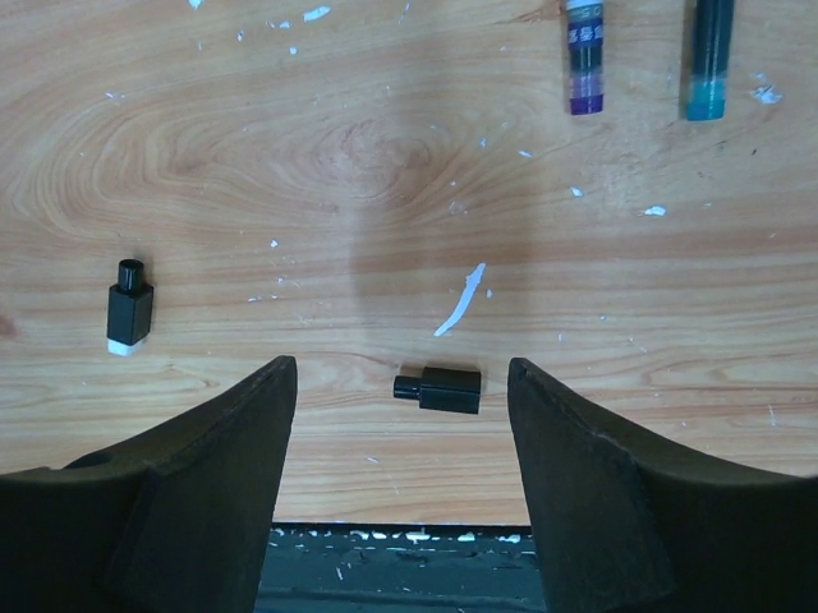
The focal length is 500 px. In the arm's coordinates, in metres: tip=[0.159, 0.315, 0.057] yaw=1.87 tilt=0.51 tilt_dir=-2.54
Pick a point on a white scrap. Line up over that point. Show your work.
White scrap: at (473, 281)
Spot straight below the gripper: (407, 312)
Error right in the picture ≈ 0.024 m
Error up in the picture ≈ 0.014 m
Picture right, in the arm's axes = (cos(yaw), sin(yaw)) = (cos(1.87), sin(1.87)) = (-0.295, 0.956)
Picture up, in the arm's axes = (-sin(yaw), cos(yaw)) = (-0.956, -0.295)
Move = error right × picture right + error up × picture up = 0.024 × (-0.295, 0.956) + 0.014 × (-0.956, -0.295) = (-0.020, 0.019) m
Target = tip + move = (0.159, 0.315) + (-0.020, 0.019) = (0.139, 0.334) m
Length of the move = √((-0.020)² + 0.019²) = 0.028 m
Lined up to begin with (within 0.02 m)? 0.028 ≥ 0.02, so no
